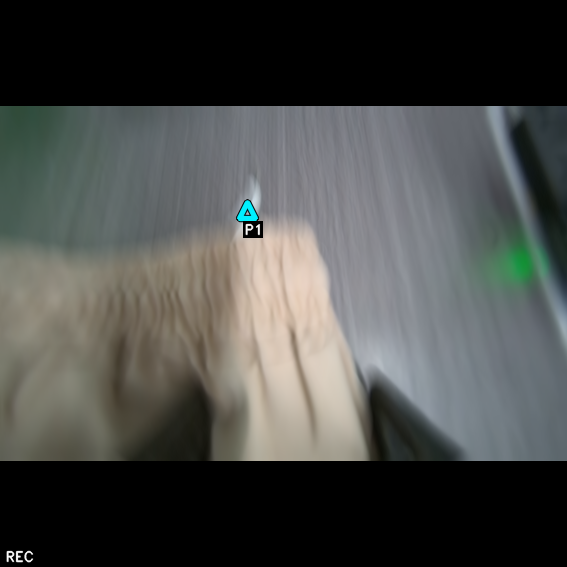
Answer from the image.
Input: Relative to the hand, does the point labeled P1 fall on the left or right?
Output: Relative to the end effector, the point labeled P1 falls on the left.
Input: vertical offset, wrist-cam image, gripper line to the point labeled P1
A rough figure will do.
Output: In gripper coordinates, the vertical delta from the gripper's pointing axis to the point labeled P1 is 7 cm up.
